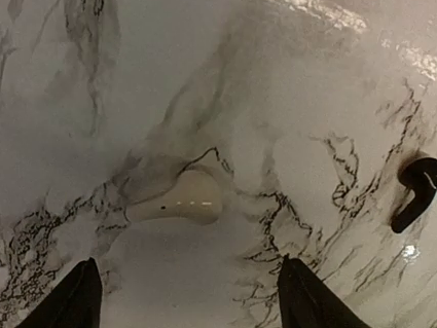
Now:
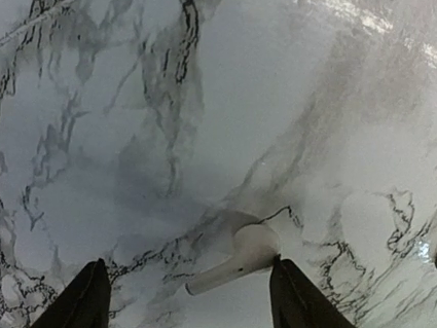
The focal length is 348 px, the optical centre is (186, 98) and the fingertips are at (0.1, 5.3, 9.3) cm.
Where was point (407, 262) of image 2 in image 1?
[359, 223]
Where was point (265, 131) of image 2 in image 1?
[182, 63]
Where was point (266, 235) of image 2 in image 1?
[200, 183]
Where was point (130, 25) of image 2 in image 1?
out of view
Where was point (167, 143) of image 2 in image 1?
[88, 76]
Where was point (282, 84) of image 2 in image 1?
[196, 15]
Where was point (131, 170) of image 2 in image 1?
[56, 106]
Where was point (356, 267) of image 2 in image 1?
[300, 226]
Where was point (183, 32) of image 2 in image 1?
out of view
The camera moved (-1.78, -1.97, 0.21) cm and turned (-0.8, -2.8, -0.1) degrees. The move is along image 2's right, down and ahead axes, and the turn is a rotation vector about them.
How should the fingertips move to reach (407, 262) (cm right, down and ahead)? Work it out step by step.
Same point in image 1: (359, 223)
Lens distortion: too large to triangulate
Depth by eye ≈ 10.7 cm
Right of the camera ≈ 8.7 cm
Down from the camera ≈ 6.4 cm
From the fingertips = (right, down, depth) - fingertips = (8.7, 6.4, 10.7) - (0.1, 5.3, 9.3) = (8.6, 1.1, 1.4) cm
Between the fingers? no
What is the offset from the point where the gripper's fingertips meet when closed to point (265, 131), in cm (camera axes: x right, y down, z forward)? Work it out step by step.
Same point in image 1: (182, 63)
Lens distortion: small
With the camera's turn undone = (182, 63) rotated by (0.8, 2.8, 0.1) degrees = (199, 58)
Disparity in y = 58 - 131 = -73 px
Pixels from centre = 58 - 98 = -40 px
Depth = (focal length * move down - pixels from centre * move ahead) / disparity = (348 * (-1.97) - (-40) * 0.21) / (-73) = (-685.56 - (-8.4)) / (-73) = -677.16 / (-73) = 9.3 cm
Right of the camera = (x - centre x) * depth / focal length = (265 - 186) * 9.3 / 348 = 2.1 cm
Down from the camera = (y - centre y) * depth / focal length = (131 - 98) * 9.3 / 348 = 0.9 cm
From the fingertips = (right, down, depth) - fingertips = (2.1, 0.9, 9.3) - (0.1, 5.3, 9.3) = (2.0, -4.4, 0.0) cm
Between the fingers? no
